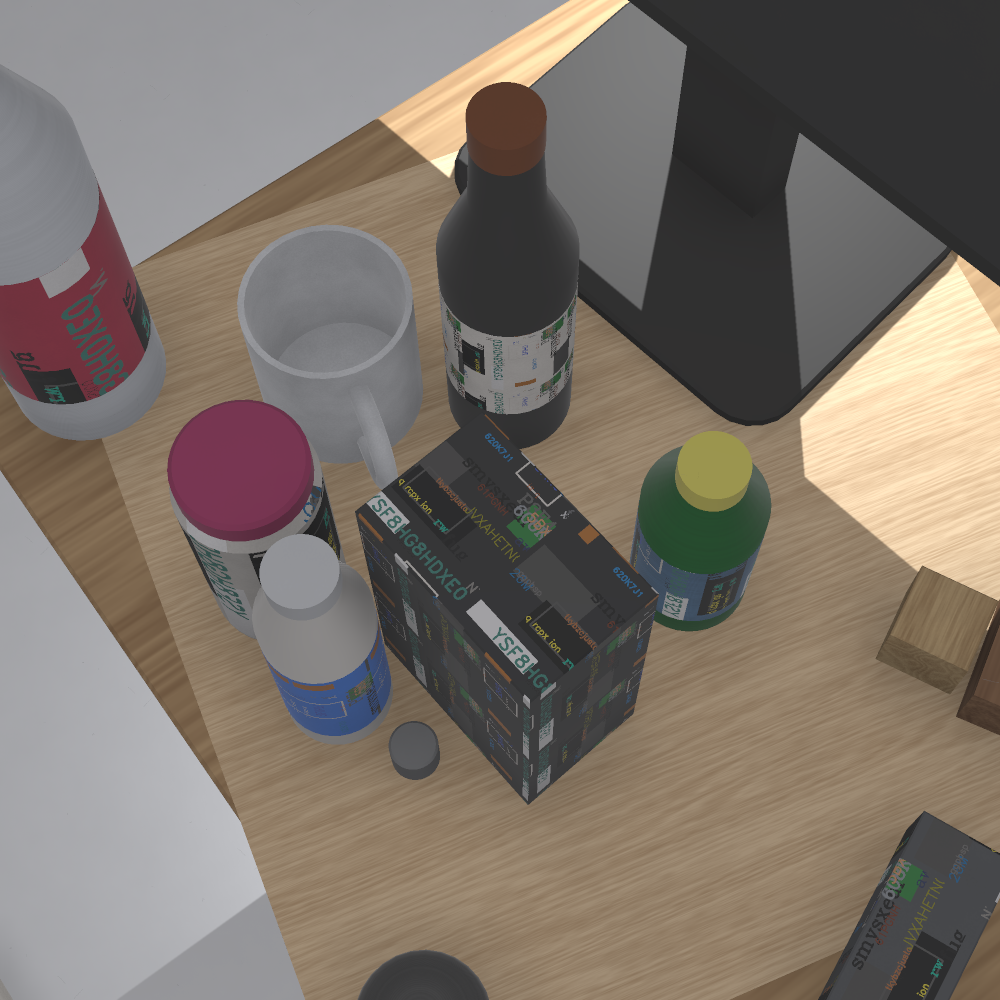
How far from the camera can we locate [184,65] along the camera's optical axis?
1.920 metres

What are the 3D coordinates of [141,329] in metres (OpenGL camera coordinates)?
(-0.166, 0.079, -0.814)

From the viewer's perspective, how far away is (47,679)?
165.0cm

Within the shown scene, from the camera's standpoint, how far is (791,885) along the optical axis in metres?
0.766

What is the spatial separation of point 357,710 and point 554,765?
8.8cm

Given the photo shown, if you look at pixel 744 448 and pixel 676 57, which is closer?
pixel 744 448

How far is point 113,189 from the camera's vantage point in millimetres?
1859

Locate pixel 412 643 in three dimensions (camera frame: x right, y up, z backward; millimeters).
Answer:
(-37, -61, -749)

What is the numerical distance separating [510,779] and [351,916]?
9.1 cm

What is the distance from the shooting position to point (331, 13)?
1.945 metres

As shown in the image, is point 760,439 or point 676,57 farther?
point 676,57

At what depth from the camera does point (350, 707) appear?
0.746 metres

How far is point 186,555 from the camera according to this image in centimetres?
82.9

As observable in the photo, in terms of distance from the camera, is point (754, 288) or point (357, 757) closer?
point (357, 757)

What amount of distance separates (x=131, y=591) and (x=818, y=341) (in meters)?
0.351

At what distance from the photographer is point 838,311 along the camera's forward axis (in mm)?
865

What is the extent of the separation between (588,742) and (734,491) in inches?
5.55
